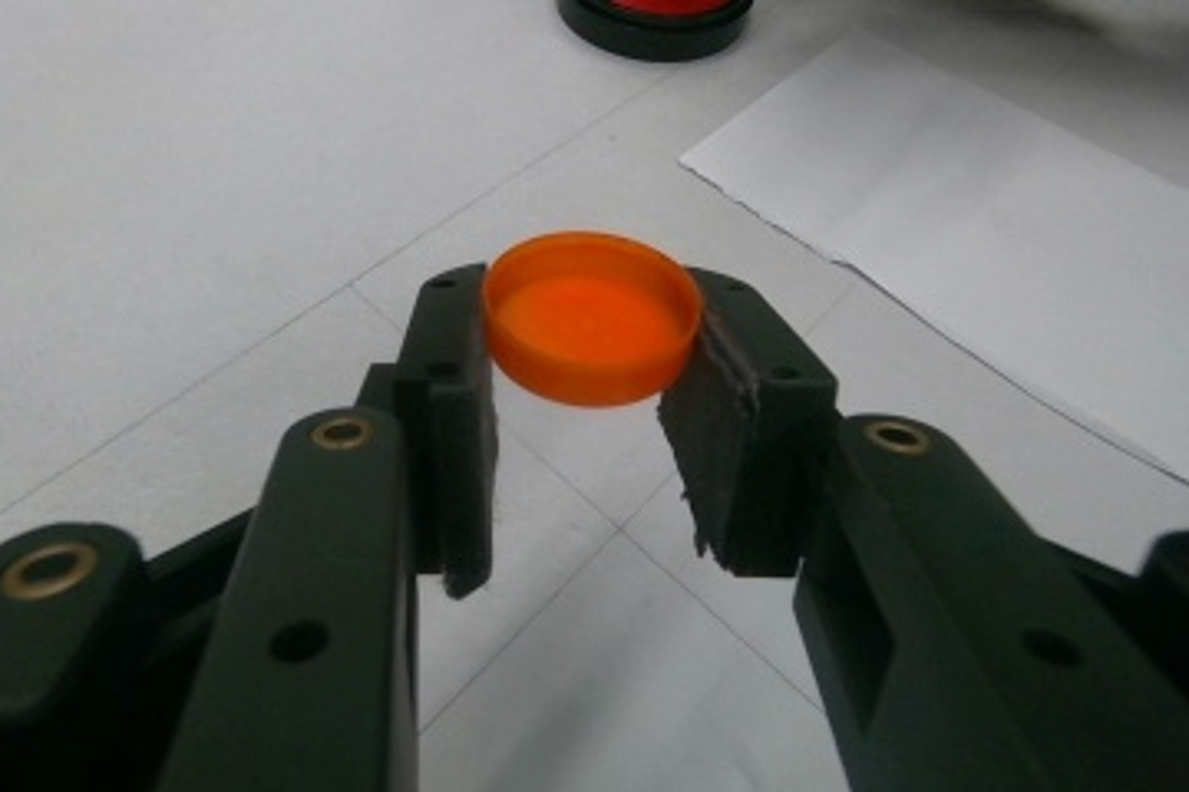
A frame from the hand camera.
the small orange cap at (x=589, y=318) - width: 3.1 centimeters
the small orange cap at (x=589, y=318) depth estimate: 10.5 centimeters
